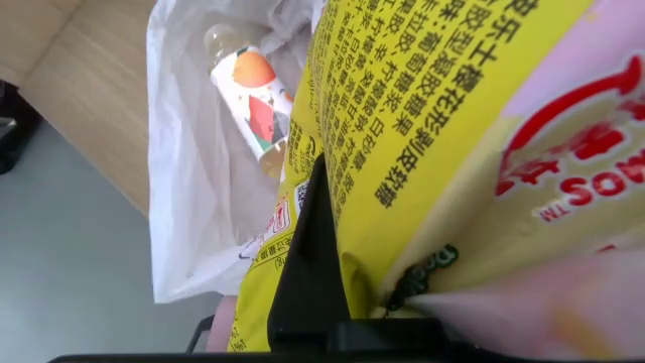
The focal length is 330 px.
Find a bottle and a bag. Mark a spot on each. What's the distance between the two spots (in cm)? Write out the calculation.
Bottle: at (254, 92), depth ≈ 33.9 cm
Bag: at (212, 188), depth ≈ 32.3 cm
Difference across the image ≈ 10.6 cm
Depth difference = 33.9 - 32.3 = 1.6 cm
Distance = sqrt(difference across the image^2 + depth difference^2) = sqrt(10.6^2 + 1.6^2) = 10.7 cm
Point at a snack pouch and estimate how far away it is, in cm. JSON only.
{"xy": [469, 106], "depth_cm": 5.2}
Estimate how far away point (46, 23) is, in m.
0.48
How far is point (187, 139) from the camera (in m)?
0.30
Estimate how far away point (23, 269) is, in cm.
119.5
